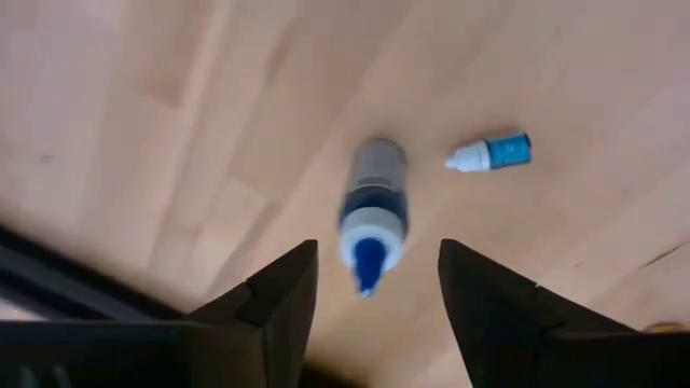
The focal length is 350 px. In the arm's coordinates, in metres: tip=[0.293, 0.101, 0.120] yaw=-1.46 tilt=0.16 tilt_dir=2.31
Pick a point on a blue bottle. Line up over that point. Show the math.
Blue bottle: pixel (373, 210)
Going straight down, the gripper lands at: (386, 187)
Error right in the picture ≈ -0.005 m
Error up in the picture ≈ -0.003 m
Picture right, in the arm's axes = (cos(yaw), sin(yaw)) = (cos(-1.46), sin(-1.46)) = (0.111, -0.994)
Picture up, in the arm's axes = (-sin(yaw), cos(yaw)) = (0.994, 0.111)
Move = error right · picture right + error up · picture up = -0.005 · (0.111, -0.994) + (-0.003) · (0.994, 0.111) = (-0.004, 0.005) m
Target = tip + move = (0.293, 0.101) + (-0.004, 0.005) = (0.289, 0.106) m
Distance to move = √((-0.004)² + 0.005²) = 0.006 m
Already lined up (within 0.02 m)? 0.006 < 0.02, so yes
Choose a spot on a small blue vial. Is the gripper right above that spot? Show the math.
Small blue vial: pixel (493, 153)
Going straight down, the gripper lands at: (386, 187)
Error right in the picture ≈ 0.060 m
Error up in the picture ≈ -0.001 m
Picture right, in the arm's axes = (cos(yaw), sin(yaw)) = (cos(-1.46), sin(-1.46)) = (0.111, -0.994)
Picture up, in the arm's axes = (-sin(yaw), cos(yaw)) = (0.994, 0.111)
Move = error right · picture right + error up · picture up = 0.060 · (0.111, -0.994) + (-0.001) · (0.994, 0.111) = (0.006, -0.060) m
Target = tip + move = (0.293, 0.101) + (0.006, -0.060) = (0.299, 0.041) m
Distance to move = √(0.006² + (-0.060)²) = 0.060 m
Lined up (within 0.02 m)? 0.060 ≥ 0.02, so no
